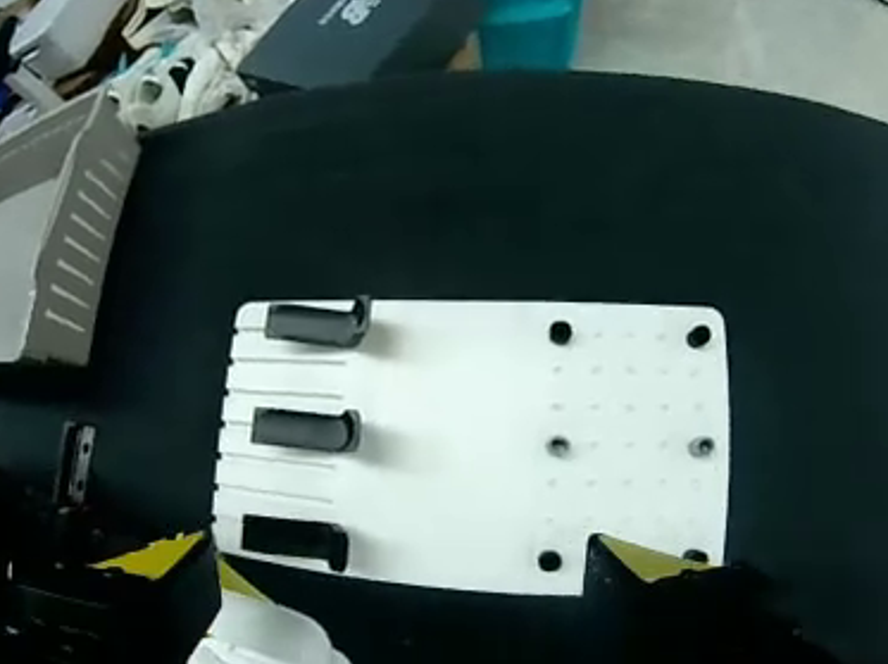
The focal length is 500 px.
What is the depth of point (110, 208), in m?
0.369
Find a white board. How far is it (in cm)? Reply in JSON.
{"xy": [465, 450], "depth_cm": 26.4}
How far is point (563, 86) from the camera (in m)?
0.315
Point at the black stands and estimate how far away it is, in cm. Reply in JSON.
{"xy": [303, 429], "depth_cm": 25.9}
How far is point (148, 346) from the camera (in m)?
0.340
